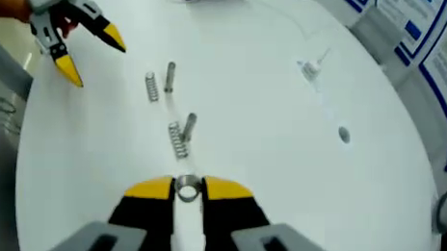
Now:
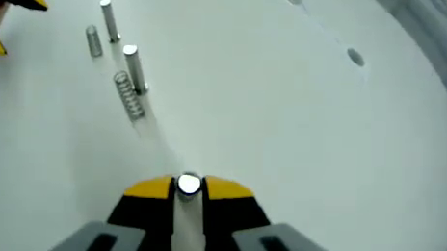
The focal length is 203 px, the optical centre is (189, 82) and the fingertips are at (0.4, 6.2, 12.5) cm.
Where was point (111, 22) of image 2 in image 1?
[171, 77]
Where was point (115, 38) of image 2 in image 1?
[169, 88]
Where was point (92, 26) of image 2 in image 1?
[151, 72]
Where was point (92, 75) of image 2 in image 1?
[148, 116]
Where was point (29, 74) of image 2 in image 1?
[89, 97]
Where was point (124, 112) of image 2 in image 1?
[171, 151]
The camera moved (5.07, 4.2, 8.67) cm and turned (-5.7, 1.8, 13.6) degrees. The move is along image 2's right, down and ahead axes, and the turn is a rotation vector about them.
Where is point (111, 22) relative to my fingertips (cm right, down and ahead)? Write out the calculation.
In image 1: (171, 77)
Lens distortion: too large to triangulate
Estimated depth ≈ 22.0 cm
Right of the camera ≈ -9.2 cm
Down from the camera ≈ -7.1 cm
Offset = (right, down, depth) - fingertips = (-9.2, -7.1, 22.0) - (0.4, 6.2, 12.5) = (-9.6, -13.3, 9.5) cm
Between the fingers? no
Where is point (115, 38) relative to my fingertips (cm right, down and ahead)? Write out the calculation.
In image 1: (169, 88)
Lens distortion: too large to triangulate
Estimated depth ≈ 24.0 cm
Right of the camera ≈ -9.3 cm
Down from the camera ≈ -5.5 cm
Offset = (right, down, depth) - fingertips = (-9.3, -5.5, 24.0) - (0.4, 6.2, 12.5) = (-9.7, -11.7, 11.5) cm
Between the fingers? no
